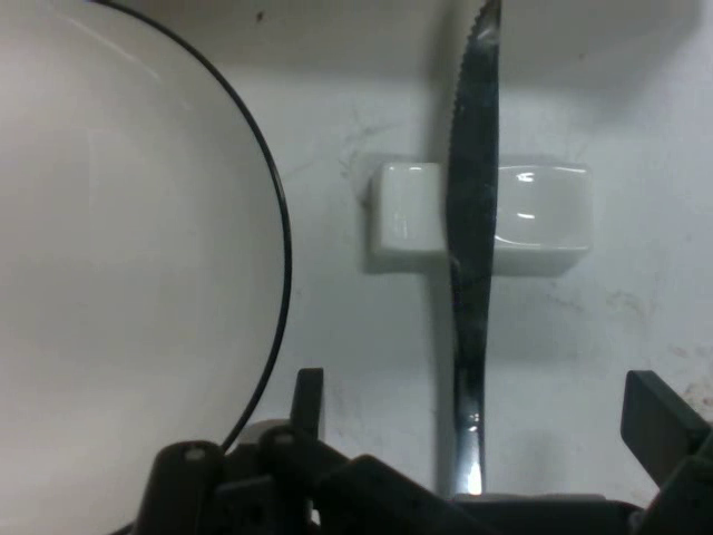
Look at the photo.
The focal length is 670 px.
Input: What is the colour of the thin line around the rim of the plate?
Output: Black or very dark
Input: Tell me how far into the scene the knife at (472, 256) sits, measured from the camera.
Output: 22.1 cm
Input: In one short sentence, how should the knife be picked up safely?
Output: It should be grasped by its handle, keeping clear of the serrated edge.
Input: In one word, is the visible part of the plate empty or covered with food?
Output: Empty
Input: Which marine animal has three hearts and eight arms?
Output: The octopus
